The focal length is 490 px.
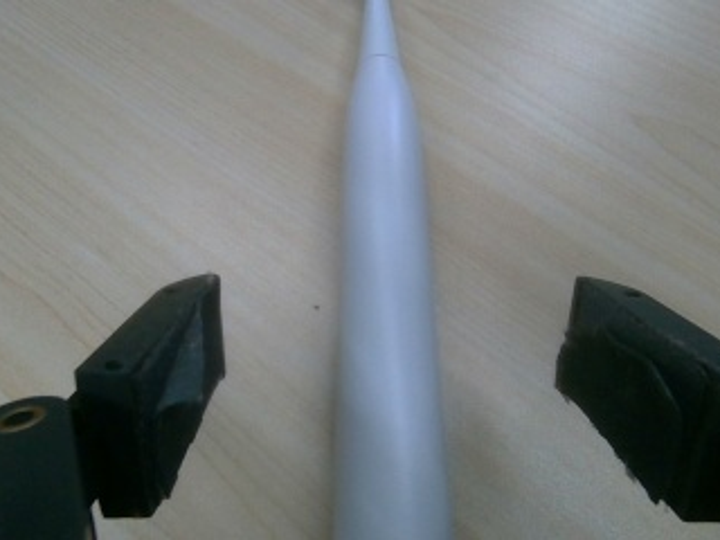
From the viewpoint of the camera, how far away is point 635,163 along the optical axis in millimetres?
179

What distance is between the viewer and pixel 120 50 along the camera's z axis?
18.1cm

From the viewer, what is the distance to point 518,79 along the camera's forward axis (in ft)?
0.632

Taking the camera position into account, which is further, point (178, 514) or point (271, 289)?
point (271, 289)

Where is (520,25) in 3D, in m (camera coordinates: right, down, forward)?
(0.068, -0.103, 0.207)

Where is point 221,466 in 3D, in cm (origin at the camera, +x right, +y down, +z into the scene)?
(-3.5, 4.9, 12.1)

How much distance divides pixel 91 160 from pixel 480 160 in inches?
5.18

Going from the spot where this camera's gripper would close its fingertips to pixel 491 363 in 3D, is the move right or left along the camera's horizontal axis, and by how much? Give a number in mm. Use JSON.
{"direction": "right", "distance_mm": 31}

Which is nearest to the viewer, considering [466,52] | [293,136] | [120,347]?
[120,347]

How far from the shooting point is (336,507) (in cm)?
11.7

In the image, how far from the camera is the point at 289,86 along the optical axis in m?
0.180

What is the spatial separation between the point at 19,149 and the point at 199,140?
0.191 ft

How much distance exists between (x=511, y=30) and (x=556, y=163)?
6.9 cm

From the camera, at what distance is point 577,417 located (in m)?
0.136

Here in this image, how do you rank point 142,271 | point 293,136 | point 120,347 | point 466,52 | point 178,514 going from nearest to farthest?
point 120,347 → point 178,514 → point 142,271 → point 293,136 → point 466,52

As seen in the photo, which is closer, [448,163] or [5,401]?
[5,401]

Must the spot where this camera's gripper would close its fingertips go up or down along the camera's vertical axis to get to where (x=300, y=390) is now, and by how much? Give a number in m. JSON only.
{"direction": "down", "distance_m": 0.026}

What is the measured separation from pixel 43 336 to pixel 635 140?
207 mm

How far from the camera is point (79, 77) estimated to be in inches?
6.82

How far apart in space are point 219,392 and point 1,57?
0.152 metres

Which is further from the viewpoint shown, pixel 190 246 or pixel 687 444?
pixel 190 246

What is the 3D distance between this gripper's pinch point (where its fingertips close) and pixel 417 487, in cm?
4.5

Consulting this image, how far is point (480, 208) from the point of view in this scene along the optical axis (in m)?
0.164

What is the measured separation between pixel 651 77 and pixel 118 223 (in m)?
0.209

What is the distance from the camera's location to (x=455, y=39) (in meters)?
0.200

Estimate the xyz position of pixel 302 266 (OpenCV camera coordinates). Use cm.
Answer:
(-1.7, -0.1, 14.8)

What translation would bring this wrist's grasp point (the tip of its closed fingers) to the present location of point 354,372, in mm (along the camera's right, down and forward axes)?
(-8, 20, 15)
